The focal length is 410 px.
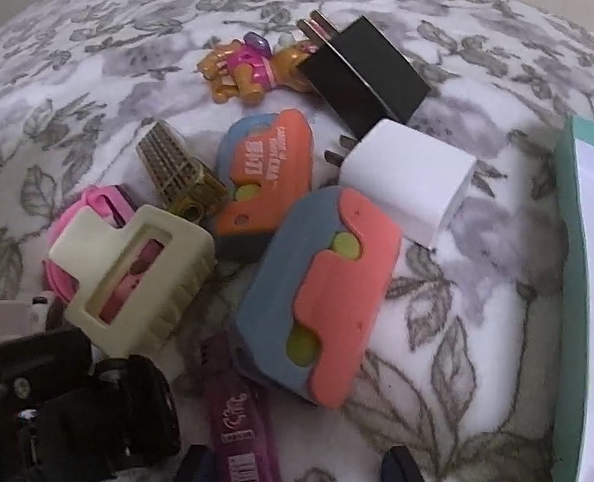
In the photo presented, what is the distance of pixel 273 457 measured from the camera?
0.358 feet

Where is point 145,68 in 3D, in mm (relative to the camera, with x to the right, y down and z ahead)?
(-104, -130, 259)

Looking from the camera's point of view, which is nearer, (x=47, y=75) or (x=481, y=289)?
(x=481, y=289)

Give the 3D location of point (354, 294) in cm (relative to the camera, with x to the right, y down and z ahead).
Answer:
(1.7, 1.6, 12.0)

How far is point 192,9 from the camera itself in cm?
32.7

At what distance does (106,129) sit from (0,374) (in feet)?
0.62

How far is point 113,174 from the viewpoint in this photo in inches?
7.68

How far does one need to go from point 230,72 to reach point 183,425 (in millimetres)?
177

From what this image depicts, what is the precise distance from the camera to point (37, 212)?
0.618ft

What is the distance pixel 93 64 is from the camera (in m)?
0.28

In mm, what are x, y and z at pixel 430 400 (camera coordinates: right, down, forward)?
(44, 50, 119)

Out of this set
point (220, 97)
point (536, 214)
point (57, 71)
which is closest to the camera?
point (536, 214)

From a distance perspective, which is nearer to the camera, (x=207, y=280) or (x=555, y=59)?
(x=207, y=280)

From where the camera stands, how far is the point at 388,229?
0.445 feet

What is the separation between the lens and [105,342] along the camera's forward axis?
111mm

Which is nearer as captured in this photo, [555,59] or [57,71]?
[555,59]

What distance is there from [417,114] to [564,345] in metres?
0.14

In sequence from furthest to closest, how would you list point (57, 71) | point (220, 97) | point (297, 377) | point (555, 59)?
point (57, 71), point (555, 59), point (220, 97), point (297, 377)

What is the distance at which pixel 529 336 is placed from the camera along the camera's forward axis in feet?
0.42

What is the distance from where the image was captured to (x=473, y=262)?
14.8 cm

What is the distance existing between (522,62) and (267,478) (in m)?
0.30

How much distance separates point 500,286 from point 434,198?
4.3 cm

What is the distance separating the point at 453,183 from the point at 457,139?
0.07m
